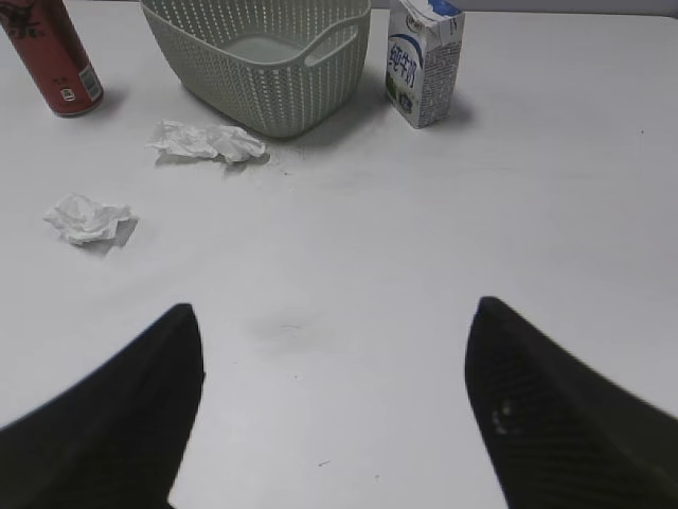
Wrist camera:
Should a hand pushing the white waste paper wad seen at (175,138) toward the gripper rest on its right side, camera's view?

No

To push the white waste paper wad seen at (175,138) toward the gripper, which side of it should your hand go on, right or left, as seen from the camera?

Left

